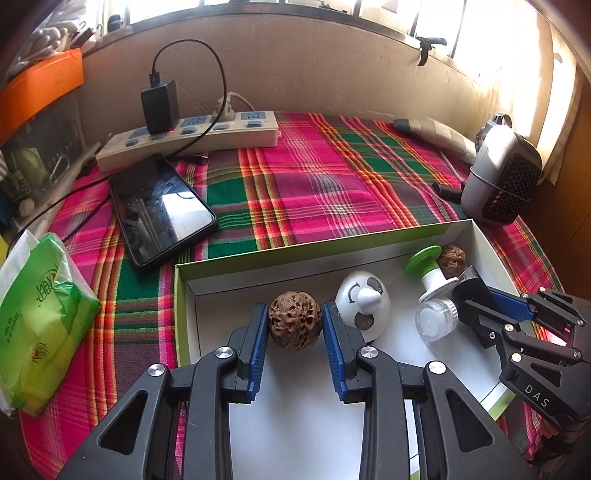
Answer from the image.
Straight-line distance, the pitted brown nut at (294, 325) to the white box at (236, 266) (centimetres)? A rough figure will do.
5
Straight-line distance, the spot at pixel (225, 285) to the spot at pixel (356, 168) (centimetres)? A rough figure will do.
20
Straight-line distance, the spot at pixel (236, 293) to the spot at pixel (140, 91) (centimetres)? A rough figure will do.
41
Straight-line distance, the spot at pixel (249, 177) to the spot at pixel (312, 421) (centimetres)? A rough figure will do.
21
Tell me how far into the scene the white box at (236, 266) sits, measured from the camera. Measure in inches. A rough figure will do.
5
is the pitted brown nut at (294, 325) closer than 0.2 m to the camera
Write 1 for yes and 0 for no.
1
